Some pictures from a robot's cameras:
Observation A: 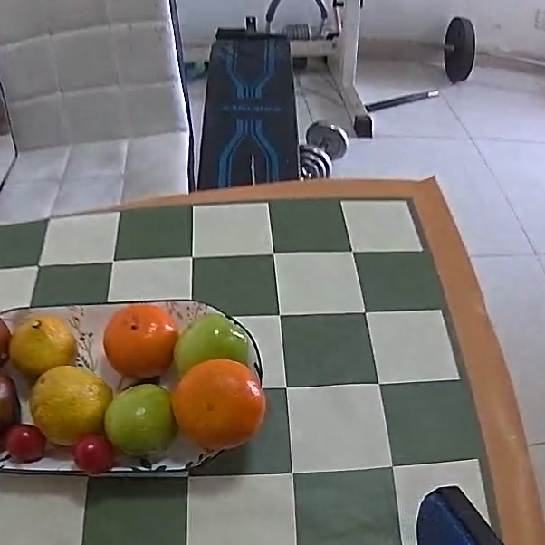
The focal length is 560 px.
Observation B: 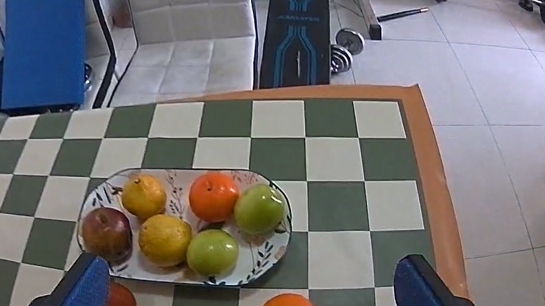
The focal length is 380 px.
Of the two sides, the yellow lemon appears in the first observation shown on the left.
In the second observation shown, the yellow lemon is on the left.
